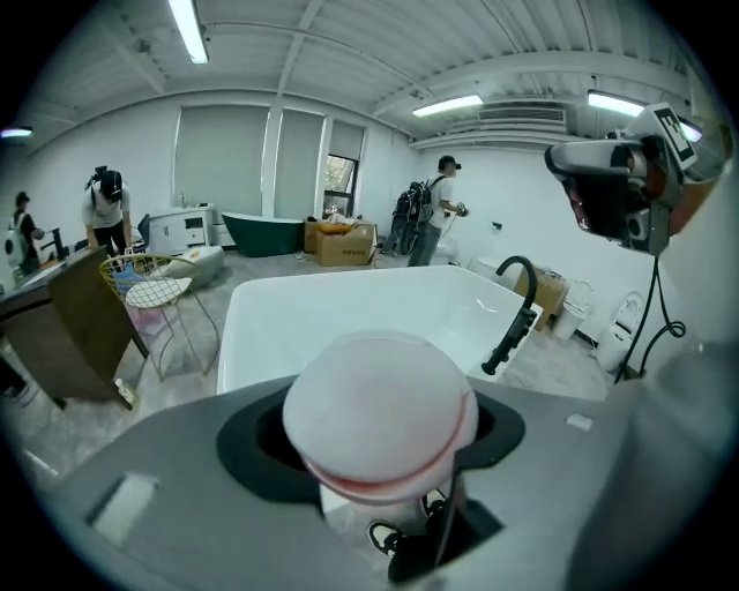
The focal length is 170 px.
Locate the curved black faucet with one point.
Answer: (515, 327)
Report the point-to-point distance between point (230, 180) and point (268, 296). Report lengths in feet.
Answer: 9.2 feet.
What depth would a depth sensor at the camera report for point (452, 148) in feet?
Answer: 8.8 feet.
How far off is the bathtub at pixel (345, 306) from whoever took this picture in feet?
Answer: 2.6 feet.
